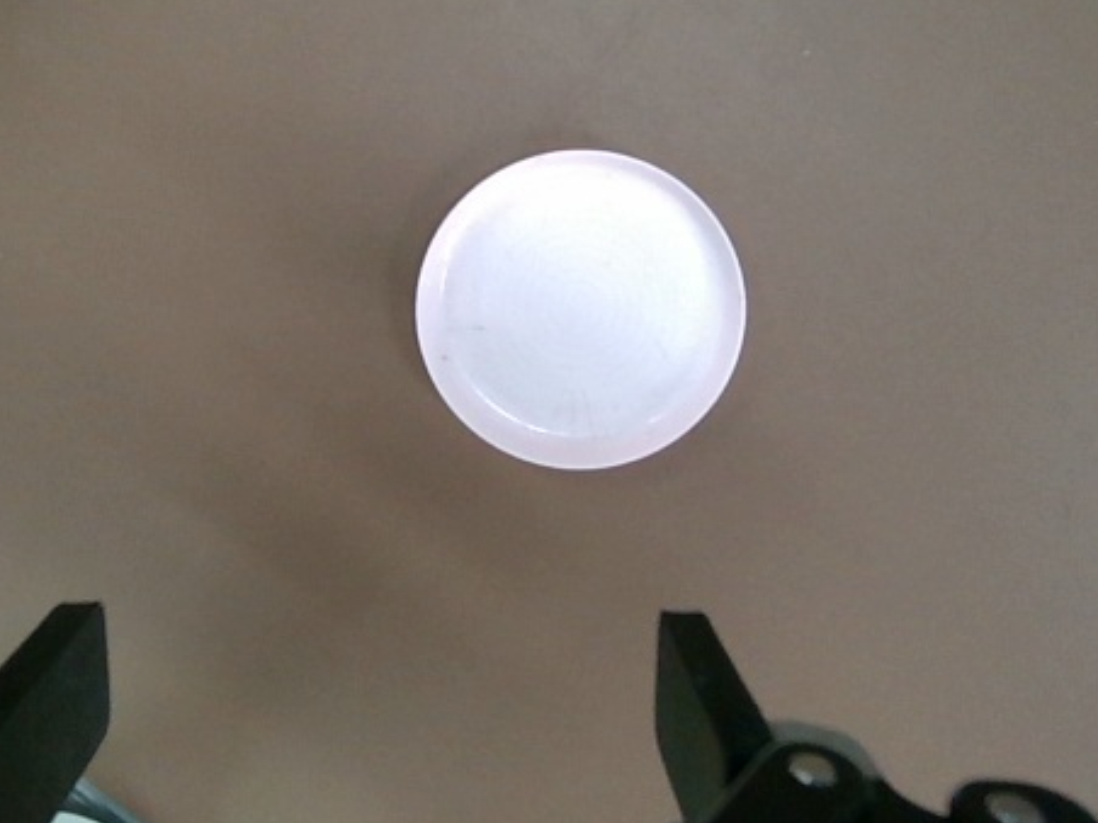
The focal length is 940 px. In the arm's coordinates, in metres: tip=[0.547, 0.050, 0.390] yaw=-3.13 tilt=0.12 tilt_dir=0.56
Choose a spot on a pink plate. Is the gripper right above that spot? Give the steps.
Pink plate: pixel (581, 311)
Spot straight below the gripper: (497, 272)
Gap right in the picture ≈ 0.049 m
Gap up in the picture ≈ -0.023 m
Picture right, in the arm's axes = (cos(yaw), sin(yaw)) = (cos(-3.13), sin(-3.13)) = (-1.000, -0.012)
Picture up, in the arm's axes = (-sin(yaw), cos(yaw)) = (0.012, -1.000)
Move = gap right × picture right + gap up × picture up = 0.049 × (-1.000, -0.012) + (-0.023) × (0.012, -1.000) = (-0.049, 0.022) m
New position = tip + move = (0.547, 0.050) + (-0.049, 0.022) = (0.498, 0.072) m
Distance to move = √((-0.049)² + 0.022²) = 0.054 m
Lined up (within 0.02 m)? 0.054 ≥ 0.02, so no
